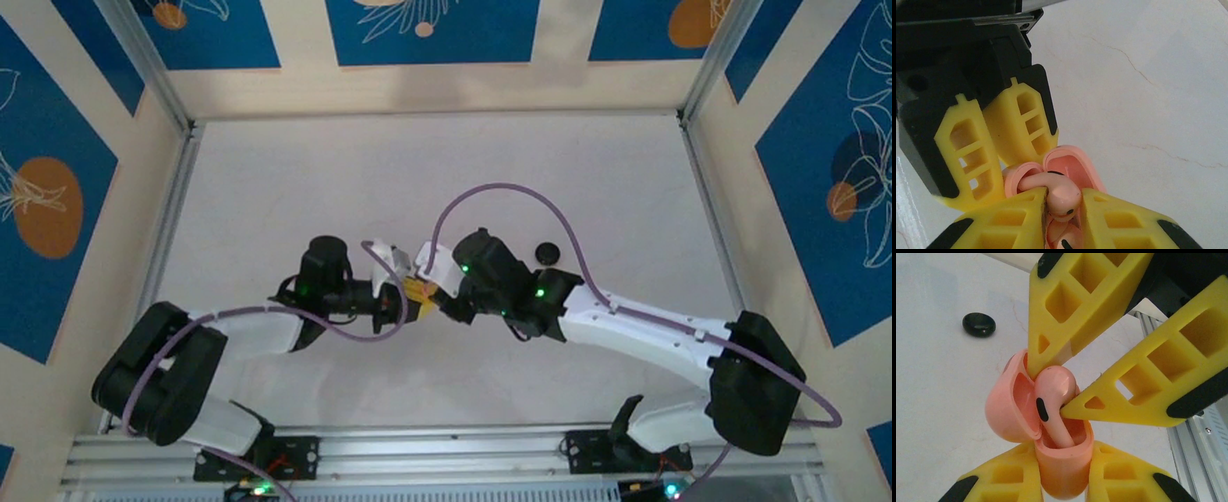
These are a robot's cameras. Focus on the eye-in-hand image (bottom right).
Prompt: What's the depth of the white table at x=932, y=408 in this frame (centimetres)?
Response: 21.1 centimetres

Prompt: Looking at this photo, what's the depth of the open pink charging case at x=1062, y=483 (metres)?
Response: 0.068 metres

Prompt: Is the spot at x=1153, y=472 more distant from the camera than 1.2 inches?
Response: Yes

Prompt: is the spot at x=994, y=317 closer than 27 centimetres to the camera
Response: No

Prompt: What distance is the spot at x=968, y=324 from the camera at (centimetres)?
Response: 30.1 centimetres

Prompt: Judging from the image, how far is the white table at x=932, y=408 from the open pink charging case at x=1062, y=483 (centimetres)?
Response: 19.7 centimetres

